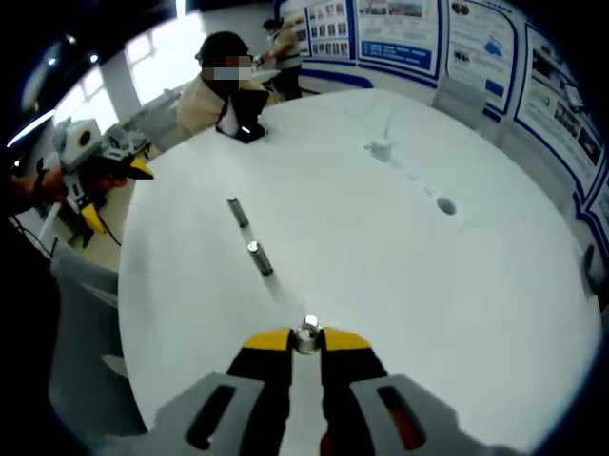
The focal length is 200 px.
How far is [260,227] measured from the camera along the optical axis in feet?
0.94

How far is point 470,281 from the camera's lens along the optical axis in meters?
0.20

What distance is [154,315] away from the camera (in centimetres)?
20.9

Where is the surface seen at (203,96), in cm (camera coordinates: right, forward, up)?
(-38.2, 52.4, 50.9)

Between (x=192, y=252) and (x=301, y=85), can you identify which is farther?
(x=301, y=85)

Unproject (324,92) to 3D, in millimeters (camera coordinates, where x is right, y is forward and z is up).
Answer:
(277, 2767, 2439)

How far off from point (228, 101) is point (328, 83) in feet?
9.65

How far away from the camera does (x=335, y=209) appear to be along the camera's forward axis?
29.6 centimetres

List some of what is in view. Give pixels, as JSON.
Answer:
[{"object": "spring", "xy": [307, 333]}]

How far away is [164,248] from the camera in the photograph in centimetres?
28.0

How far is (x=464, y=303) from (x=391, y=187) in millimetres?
222

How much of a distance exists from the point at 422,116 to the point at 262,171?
615mm

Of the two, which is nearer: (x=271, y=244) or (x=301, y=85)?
(x=271, y=244)

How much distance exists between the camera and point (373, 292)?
0.22 meters

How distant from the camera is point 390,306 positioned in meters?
0.20

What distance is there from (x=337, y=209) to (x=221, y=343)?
24.2 cm

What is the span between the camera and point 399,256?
0.789 ft

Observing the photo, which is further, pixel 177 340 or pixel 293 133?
pixel 293 133
